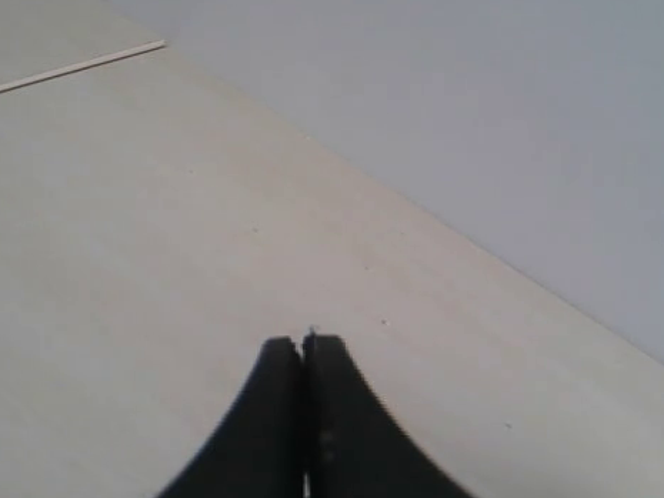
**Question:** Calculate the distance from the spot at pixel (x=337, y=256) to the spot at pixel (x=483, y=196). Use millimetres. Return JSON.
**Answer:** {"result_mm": 169}

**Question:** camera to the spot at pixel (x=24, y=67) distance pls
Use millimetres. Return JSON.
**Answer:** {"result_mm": 531}

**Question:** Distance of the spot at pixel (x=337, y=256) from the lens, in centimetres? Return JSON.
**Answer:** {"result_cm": 54.4}

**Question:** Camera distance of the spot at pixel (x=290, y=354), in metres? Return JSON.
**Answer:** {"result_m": 0.111}

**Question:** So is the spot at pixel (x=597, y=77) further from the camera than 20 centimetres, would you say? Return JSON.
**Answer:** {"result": true}

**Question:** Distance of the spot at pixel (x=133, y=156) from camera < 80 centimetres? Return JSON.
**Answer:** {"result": true}

